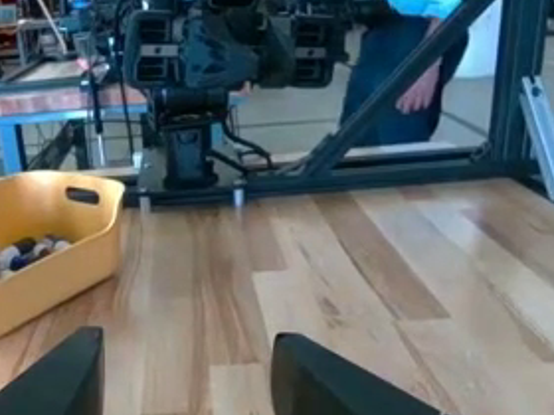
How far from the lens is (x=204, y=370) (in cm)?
42.2

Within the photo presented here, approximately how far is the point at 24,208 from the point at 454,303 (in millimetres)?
388

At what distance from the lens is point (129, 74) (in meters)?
0.526

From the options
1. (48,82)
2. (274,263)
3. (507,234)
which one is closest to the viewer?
(274,263)

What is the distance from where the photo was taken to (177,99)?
69.6 centimetres

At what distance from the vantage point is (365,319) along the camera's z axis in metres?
0.489

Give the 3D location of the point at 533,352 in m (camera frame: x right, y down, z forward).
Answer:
(0.160, 0.094, 0.445)

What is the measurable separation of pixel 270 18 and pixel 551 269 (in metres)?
0.309

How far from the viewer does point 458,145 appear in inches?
33.57

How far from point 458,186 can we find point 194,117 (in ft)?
1.006

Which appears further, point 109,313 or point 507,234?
point 507,234

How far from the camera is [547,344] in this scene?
0.456 metres

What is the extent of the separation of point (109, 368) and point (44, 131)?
1622 millimetres

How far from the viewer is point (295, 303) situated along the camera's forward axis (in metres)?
0.513

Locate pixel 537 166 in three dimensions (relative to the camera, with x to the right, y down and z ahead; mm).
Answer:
(279, -43, 786)

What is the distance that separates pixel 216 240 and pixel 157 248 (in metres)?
0.061

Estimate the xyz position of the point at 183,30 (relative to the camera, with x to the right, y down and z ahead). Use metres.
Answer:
(-0.080, -0.148, 0.542)

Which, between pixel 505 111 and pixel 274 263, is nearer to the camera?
pixel 274 263

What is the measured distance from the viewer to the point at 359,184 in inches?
30.63

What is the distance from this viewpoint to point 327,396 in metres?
0.083

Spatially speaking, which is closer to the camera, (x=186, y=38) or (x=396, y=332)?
(x=396, y=332)

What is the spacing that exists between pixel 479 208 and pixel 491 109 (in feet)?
0.526

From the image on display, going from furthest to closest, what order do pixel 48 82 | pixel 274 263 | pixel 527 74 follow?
pixel 48 82, pixel 527 74, pixel 274 263
